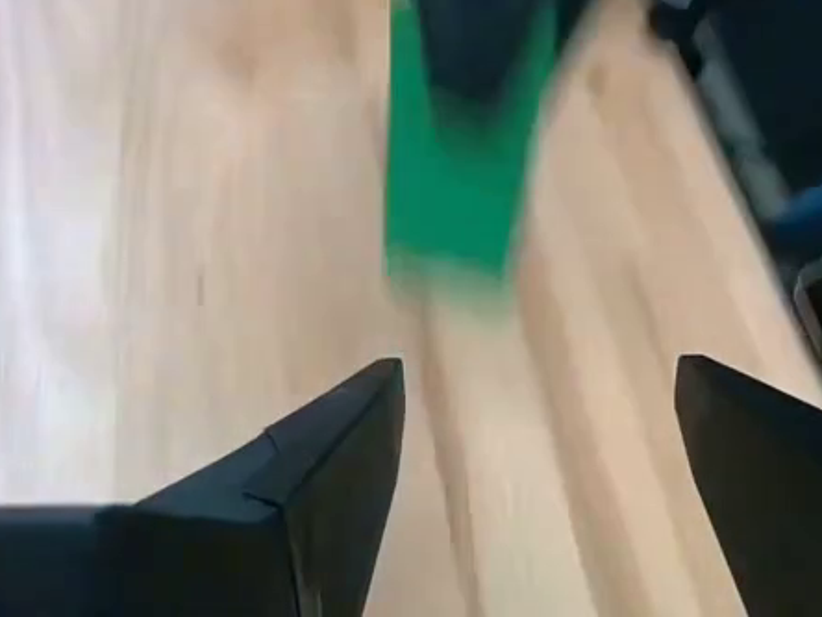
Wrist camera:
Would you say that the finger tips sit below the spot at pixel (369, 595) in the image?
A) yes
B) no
B
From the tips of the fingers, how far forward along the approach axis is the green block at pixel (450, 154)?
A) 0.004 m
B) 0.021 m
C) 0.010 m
B
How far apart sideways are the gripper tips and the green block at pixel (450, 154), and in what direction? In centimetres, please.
left by 1.7 cm
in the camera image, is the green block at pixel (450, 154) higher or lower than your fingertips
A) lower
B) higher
B
